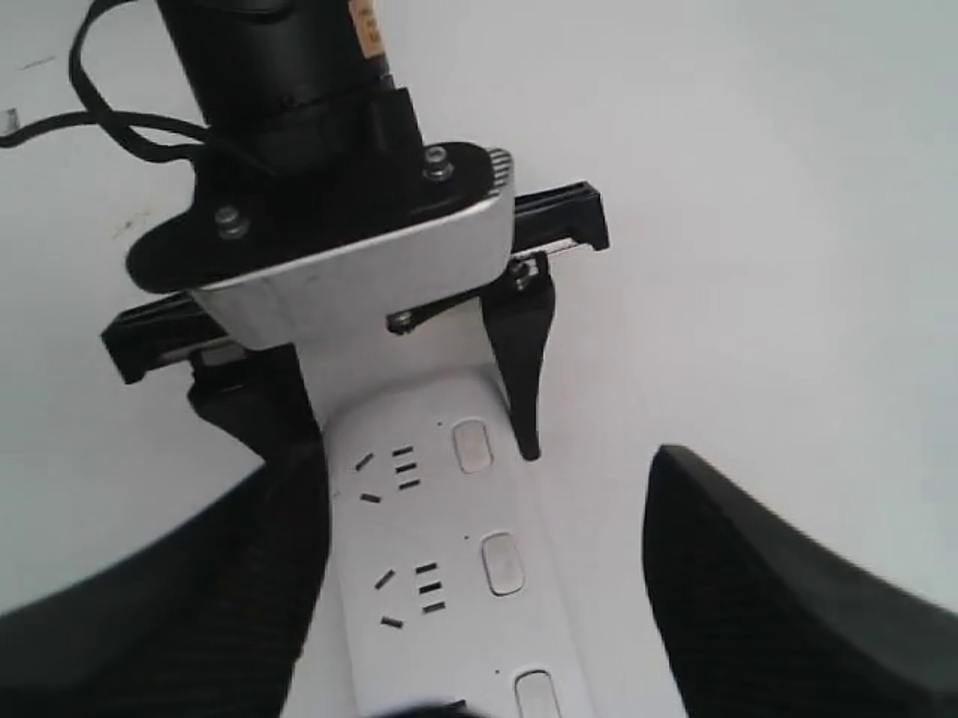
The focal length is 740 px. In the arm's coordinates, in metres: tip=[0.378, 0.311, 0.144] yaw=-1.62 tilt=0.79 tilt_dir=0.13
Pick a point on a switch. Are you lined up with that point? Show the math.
Switch: at (500, 552)
Going straight down, the gripper lands at: (541, 597)
Error right in the image ≈ -0.013 m
Error up in the image ≈ 0.014 m
Image right, in the arm's axes = (cos(yaw), sin(yaw)) = (cos(-1.62), sin(-1.62)) = (-0.049, -0.999)
Image up, in the arm's axes = (-sin(yaw), cos(yaw)) = (0.999, -0.049)
Move = error right × image right + error up × image up = -0.013 × (-0.049, -0.999) + 0.014 × (0.999, -0.049) = (0.015, 0.012) m
New position = tip + move = (0.378, 0.311) + (0.015, 0.012) = (0.393, 0.323) m
Distance to move = √(0.015² + 0.012²) = 0.019 m
Lined up (within 0.02 m)? 0.019 < 0.02, so yes
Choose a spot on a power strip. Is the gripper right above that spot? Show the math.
Power strip: at (457, 620)
Going straight down, the gripper lands at: (541, 597)
Error right in the image ≈ -0.027 m
Error up in the image ≈ -0.006 m
Image right, in the arm's axes = (cos(yaw), sin(yaw)) = (cos(-1.62), sin(-1.62)) = (-0.049, -0.999)
Image up, in the arm's axes = (-sin(yaw), cos(yaw)) = (0.999, -0.049)
Move = error right × image right + error up × image up = -0.027 × (-0.049, -0.999) + (-0.006) × (0.999, -0.049) = (-0.005, 0.027) m
New position = tip + move = (0.378, 0.311) + (-0.005, 0.027) = (0.373, 0.338) m
Distance to move = √((-0.005)² + 0.027²) = 0.027 m
Lined up (within 0.02 m)? 0.027 ≥ 0.02, so no
